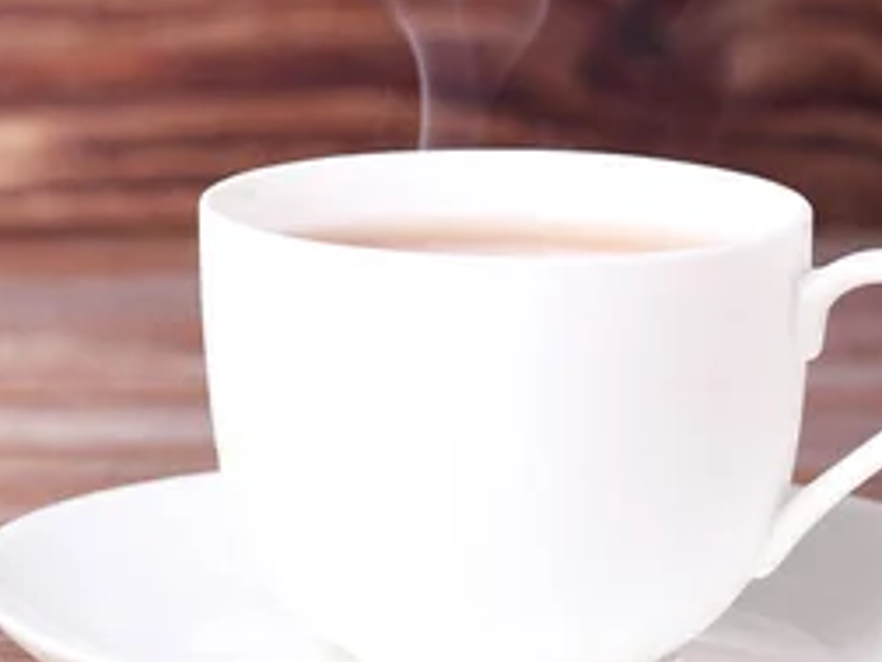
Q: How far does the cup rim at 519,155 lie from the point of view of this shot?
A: Somewhere near 26.8 in.
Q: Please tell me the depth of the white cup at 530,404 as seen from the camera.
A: I'd say 23.8 in.
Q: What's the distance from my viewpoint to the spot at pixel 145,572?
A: Around 26.2 in.
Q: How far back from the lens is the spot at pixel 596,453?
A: It's roughly 23.8 in from the lens.
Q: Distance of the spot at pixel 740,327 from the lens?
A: Around 24.1 in.
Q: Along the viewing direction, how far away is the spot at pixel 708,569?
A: Its depth is about 24.3 in.
